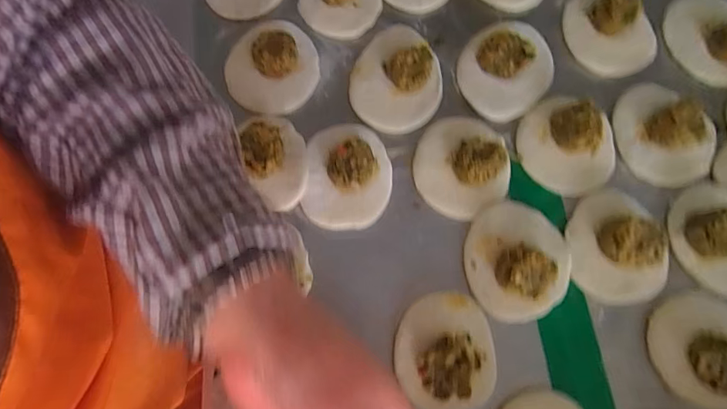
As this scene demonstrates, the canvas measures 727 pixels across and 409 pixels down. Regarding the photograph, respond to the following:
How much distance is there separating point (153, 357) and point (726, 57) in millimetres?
568

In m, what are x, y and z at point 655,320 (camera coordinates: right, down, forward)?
(0.234, 0.093, 0.361)

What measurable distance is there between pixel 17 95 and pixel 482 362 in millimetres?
339

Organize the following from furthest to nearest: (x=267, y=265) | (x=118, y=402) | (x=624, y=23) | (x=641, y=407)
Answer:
(x=624, y=23) > (x=641, y=407) > (x=118, y=402) > (x=267, y=265)

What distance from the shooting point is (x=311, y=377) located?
16.5 centimetres

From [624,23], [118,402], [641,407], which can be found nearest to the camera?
[118,402]

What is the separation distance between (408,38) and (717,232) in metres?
0.303

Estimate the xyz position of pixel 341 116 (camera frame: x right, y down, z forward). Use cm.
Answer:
(-2.0, -8.1, 40.3)

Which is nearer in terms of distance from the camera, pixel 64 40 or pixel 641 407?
pixel 64 40

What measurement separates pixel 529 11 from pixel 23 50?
432 mm

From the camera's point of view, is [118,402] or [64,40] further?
[118,402]

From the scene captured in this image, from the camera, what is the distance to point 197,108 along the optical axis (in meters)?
0.205

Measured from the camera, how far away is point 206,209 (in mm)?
188

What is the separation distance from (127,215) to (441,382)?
0.824 ft

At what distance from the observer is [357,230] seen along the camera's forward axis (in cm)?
37.3

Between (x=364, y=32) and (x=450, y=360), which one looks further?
(x=364, y=32)

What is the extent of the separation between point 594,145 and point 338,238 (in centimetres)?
23.0

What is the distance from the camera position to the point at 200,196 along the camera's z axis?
191 mm

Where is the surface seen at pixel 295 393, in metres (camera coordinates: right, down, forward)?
(-0.026, 0.072, 0.164)

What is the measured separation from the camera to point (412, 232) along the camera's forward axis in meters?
0.378

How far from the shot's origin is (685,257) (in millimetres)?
375

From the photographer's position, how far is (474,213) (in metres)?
0.381

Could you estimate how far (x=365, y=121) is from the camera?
403 mm
